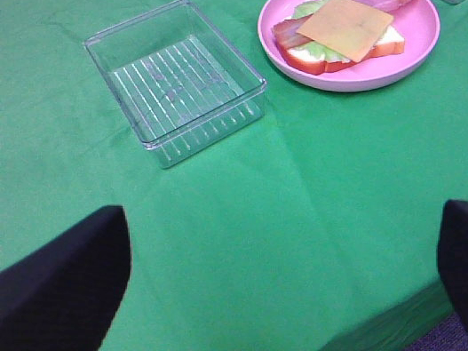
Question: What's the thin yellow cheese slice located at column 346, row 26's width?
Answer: The real width of the thin yellow cheese slice located at column 346, row 26 is roughly 8.0 centimetres.

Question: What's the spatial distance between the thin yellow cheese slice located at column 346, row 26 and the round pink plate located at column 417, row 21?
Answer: The direct distance between the thin yellow cheese slice located at column 346, row 26 and the round pink plate located at column 417, row 21 works out to 9.1 centimetres.

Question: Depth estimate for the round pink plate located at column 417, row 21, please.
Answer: In this image, the depth of the round pink plate located at column 417, row 21 is roughly 53.2 centimetres.

